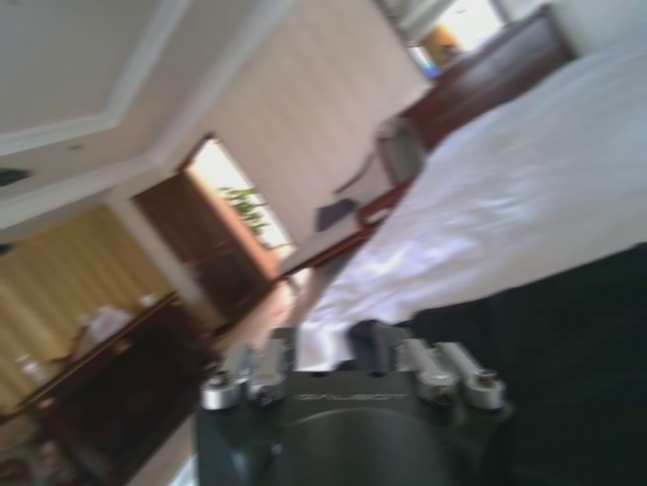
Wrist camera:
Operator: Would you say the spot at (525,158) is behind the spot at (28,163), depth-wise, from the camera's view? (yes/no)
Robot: no
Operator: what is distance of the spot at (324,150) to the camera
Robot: 4.08 m
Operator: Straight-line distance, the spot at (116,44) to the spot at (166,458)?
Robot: 3.00 m
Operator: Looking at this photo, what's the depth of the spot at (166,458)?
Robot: 2.71 m
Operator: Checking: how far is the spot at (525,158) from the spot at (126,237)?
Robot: 4.95 m
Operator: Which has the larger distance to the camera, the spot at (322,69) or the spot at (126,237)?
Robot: the spot at (126,237)
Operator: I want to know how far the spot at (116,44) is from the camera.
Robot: 2.91 m
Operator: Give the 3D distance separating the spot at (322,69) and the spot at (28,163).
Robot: 2.69 m
